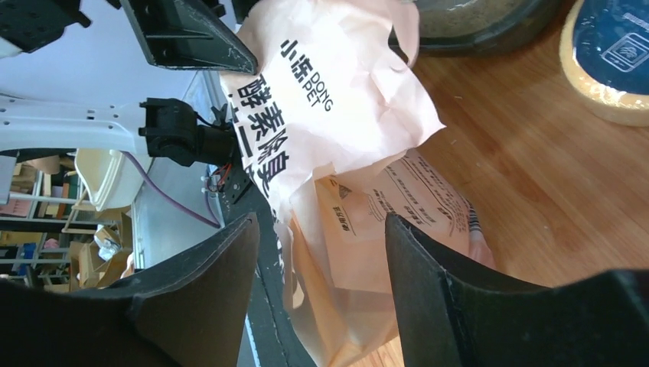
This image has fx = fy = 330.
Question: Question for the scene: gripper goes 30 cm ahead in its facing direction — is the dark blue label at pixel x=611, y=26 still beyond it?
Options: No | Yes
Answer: No

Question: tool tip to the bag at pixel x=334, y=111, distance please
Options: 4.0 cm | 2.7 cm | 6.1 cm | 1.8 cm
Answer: 6.1 cm

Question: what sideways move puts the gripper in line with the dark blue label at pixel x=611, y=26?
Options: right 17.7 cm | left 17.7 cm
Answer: right 17.7 cm

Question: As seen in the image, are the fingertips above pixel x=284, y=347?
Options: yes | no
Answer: yes

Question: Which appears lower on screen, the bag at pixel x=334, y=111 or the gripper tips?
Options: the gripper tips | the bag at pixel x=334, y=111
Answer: the gripper tips

